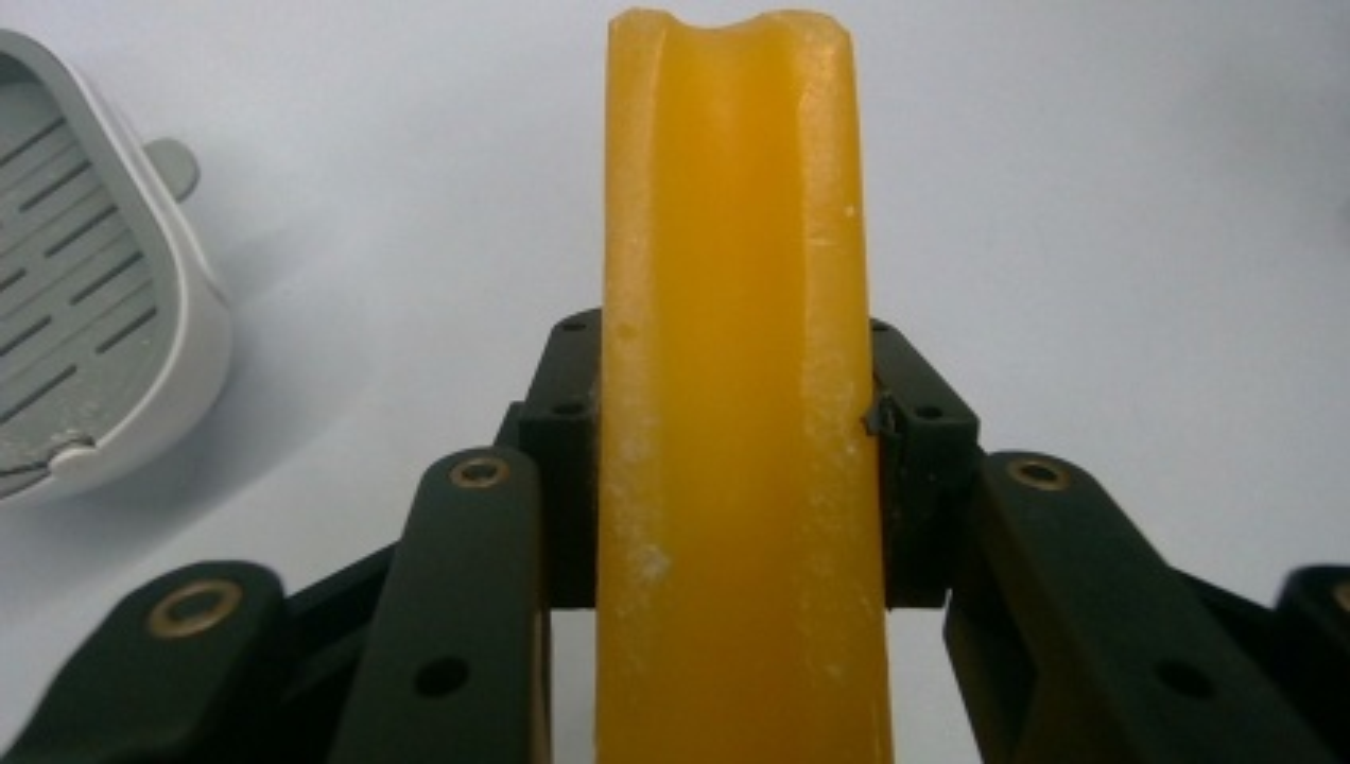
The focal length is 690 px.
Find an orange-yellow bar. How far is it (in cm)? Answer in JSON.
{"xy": [743, 625], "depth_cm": 7.6}
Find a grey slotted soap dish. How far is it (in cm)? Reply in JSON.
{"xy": [116, 323], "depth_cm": 17.4}
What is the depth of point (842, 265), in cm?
8.7
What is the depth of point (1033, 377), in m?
0.249
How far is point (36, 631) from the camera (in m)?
0.185
